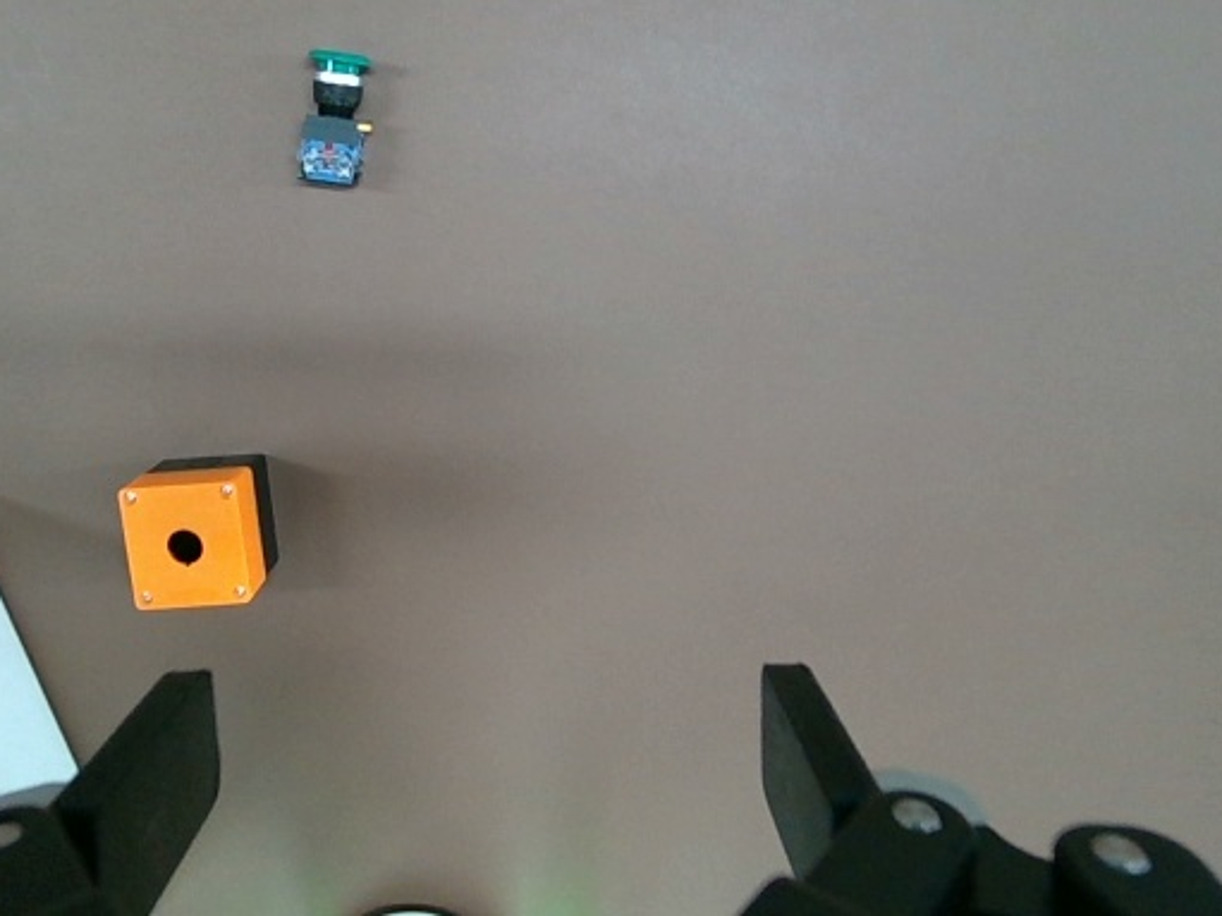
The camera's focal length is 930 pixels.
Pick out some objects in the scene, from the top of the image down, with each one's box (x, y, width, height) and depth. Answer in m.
1. small blue electronic component: [297, 48, 74, 139], 0.553 m
2. orange and black box: [117, 454, 160, 156], 0.552 m

